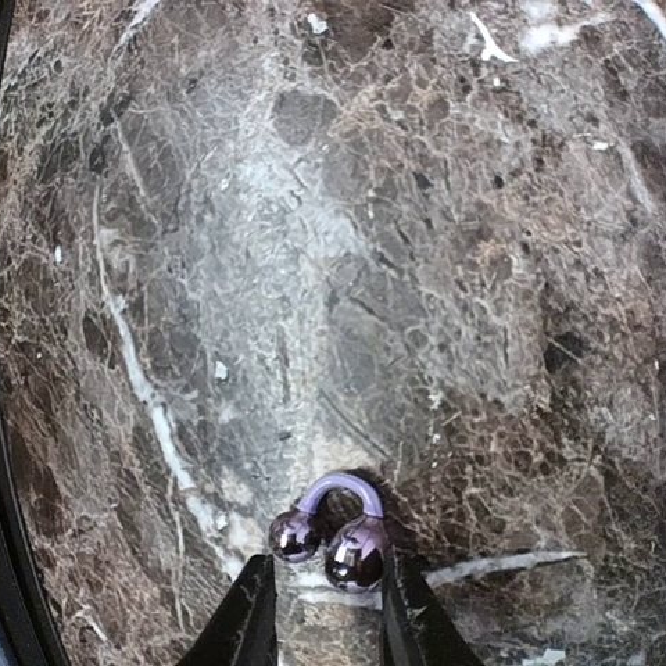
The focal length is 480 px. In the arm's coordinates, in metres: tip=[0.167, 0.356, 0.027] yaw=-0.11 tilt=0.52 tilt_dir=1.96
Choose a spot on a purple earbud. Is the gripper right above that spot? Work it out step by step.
Purple earbud: pixel (354, 565)
Going straight down, the gripper lands at: (330, 572)
Gap right in the picture ≈ 0.006 m
Gap up in the picture ≈ 0.002 m
Picture right, in the arm's axes = (cos(yaw), sin(yaw)) = (cos(-0.11), sin(-0.11)) = (0.994, -0.110)
Picture up, in the arm's axes = (-sin(yaw), cos(yaw)) = (0.110, 0.994)
Move = gap right * picture right + gap up * picture up = 0.006 * (0.994, -0.110) + 0.002 * (0.110, 0.994) = (0.006, 0.001) m
Goal = tip + move = (0.167, 0.356) + (0.006, 0.001) = (0.173, 0.357) m
Distance to move = sqrt(0.006^2 + 0.001^2) = 0.006 m
Lined up (within 0.02 m)? 0.006 < 0.02, so yes
